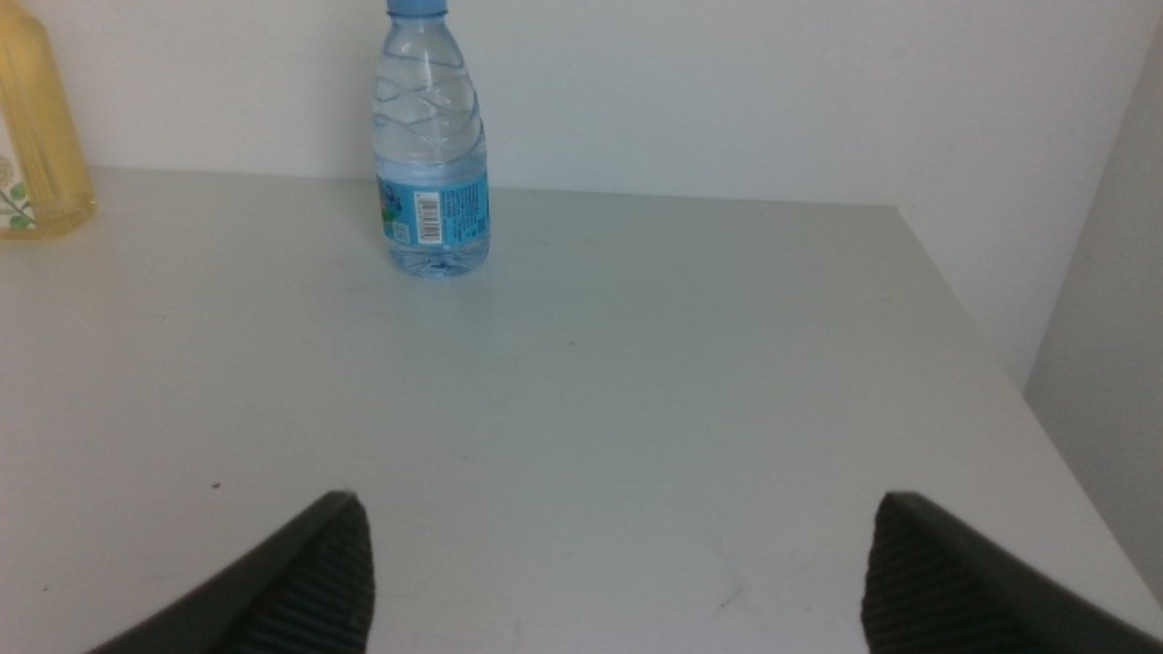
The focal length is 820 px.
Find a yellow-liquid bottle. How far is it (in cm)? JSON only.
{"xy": [46, 189], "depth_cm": 54.9}
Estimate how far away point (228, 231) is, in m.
0.572
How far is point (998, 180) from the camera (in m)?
0.627
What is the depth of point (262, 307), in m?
0.482
